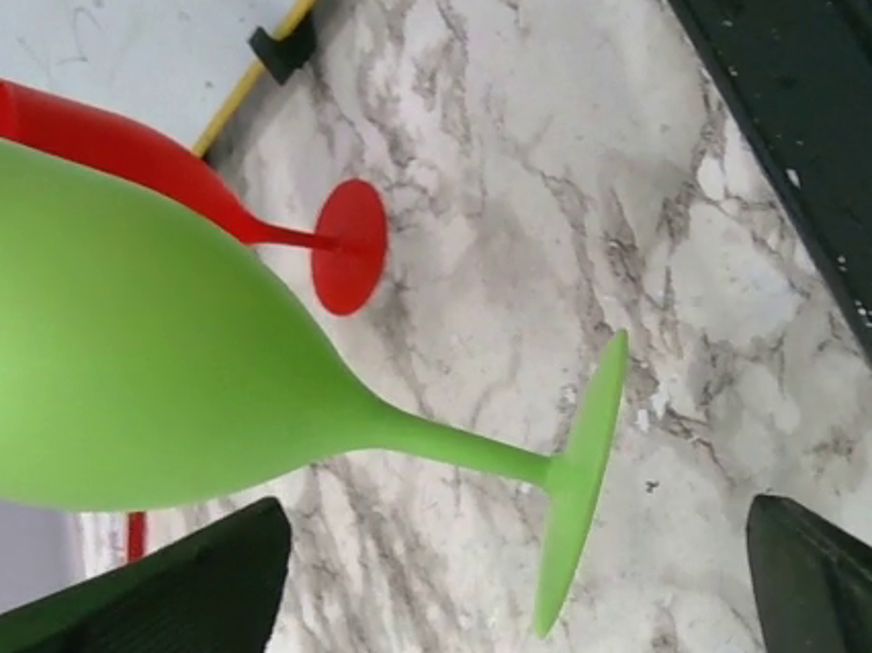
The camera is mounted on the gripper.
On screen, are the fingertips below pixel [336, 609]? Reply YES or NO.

NO.

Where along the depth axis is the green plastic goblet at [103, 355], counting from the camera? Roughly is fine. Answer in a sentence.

It's roughly 0.16 m from the lens.

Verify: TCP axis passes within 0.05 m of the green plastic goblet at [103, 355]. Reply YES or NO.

NO.

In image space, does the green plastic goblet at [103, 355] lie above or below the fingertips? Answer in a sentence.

In the 2D image, the green plastic goblet at [103, 355] is above the fingertips.

